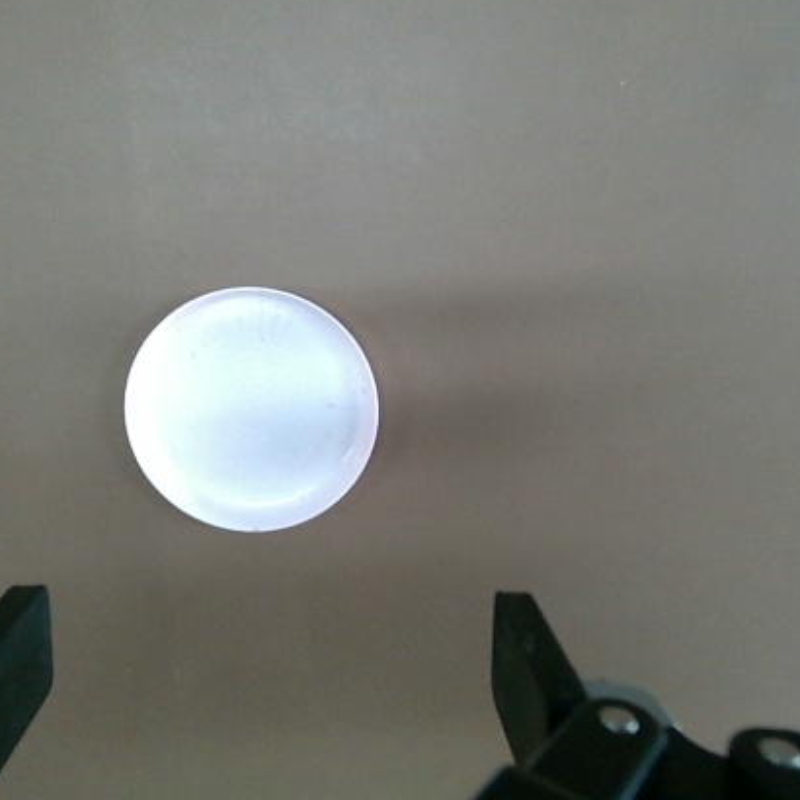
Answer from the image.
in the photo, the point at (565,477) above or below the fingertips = above
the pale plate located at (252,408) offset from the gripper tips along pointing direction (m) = 0.403
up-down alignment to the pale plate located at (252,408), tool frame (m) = 0.042 down
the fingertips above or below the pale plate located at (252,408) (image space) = below
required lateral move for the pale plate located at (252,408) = left
